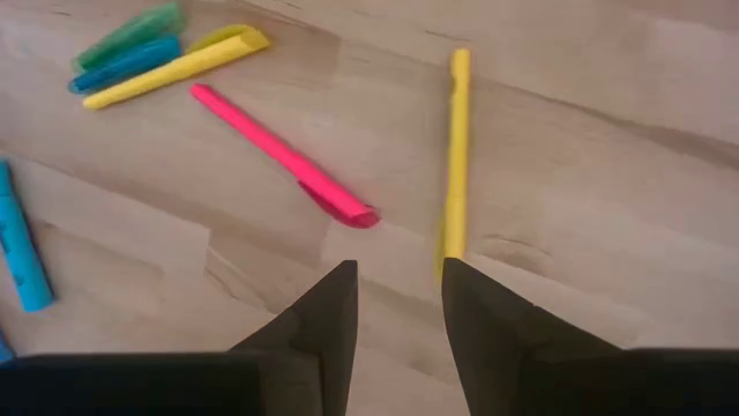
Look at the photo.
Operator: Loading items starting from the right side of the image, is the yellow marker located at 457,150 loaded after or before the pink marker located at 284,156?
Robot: Before.
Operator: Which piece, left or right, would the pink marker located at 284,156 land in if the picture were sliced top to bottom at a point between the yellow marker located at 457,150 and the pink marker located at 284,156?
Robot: Left.
